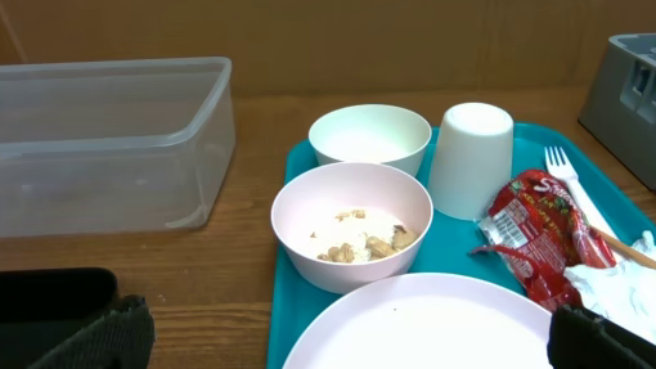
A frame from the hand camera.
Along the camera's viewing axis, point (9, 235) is 0.386 meters out.
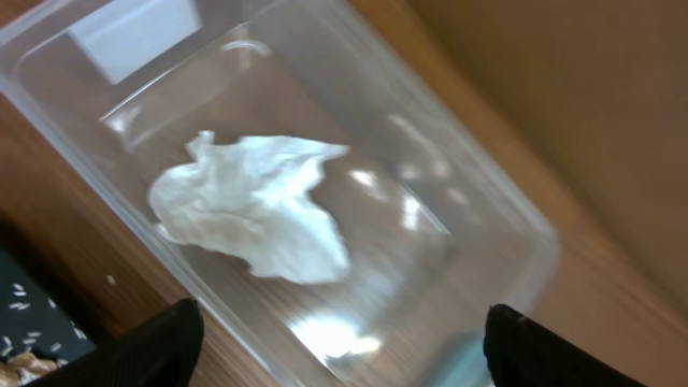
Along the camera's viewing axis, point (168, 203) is 0.242 meters out.
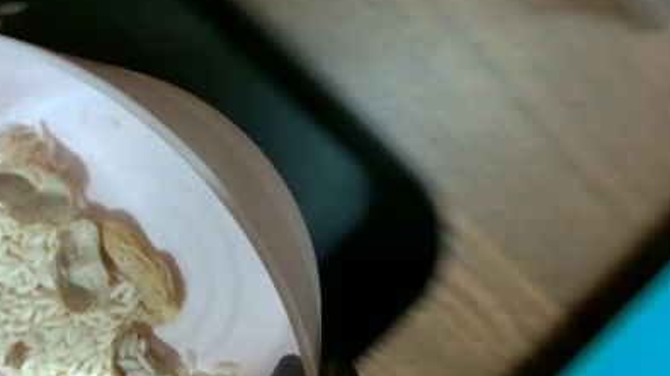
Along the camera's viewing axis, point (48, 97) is 0.116 meters out.
